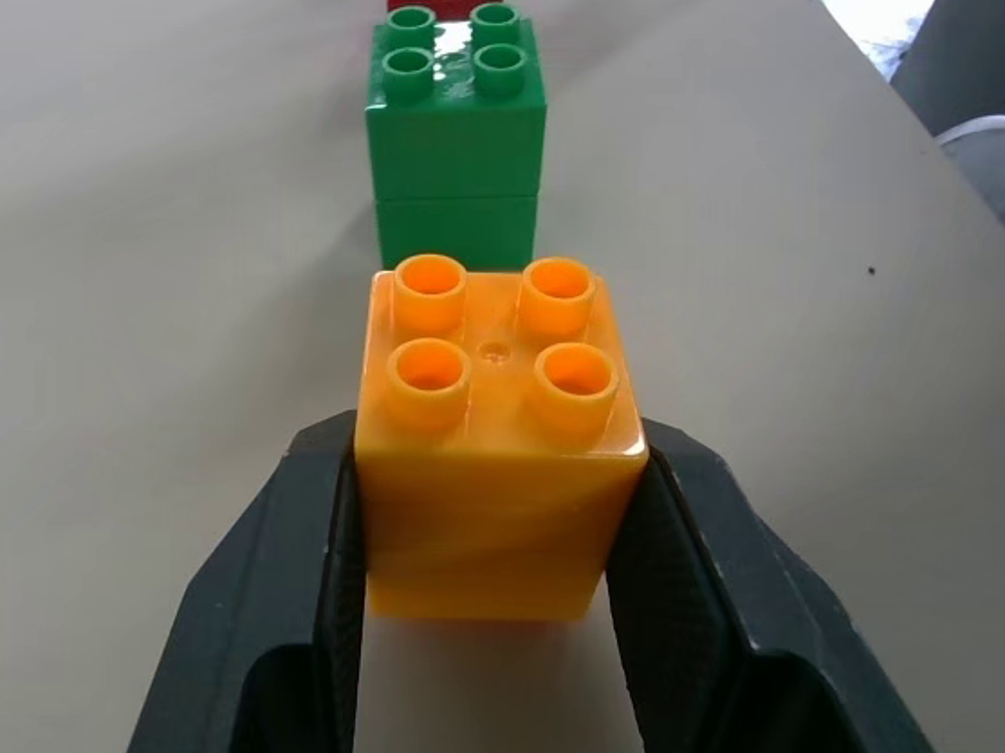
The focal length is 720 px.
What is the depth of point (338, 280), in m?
0.149
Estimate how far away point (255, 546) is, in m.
0.067
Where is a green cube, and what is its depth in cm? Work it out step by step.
Pixel: (455, 111)
Edge pixels: (366, 103), (543, 98)
Size in the image = √((543 − 366)² + (103 − 98)²) = 177 px
Physical size ≈ 3.0 cm
Depth = focal length × physical size ÷ size in the image = 720 × 3.0 ÷ 177 = 12.2 cm
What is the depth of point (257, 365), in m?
0.136
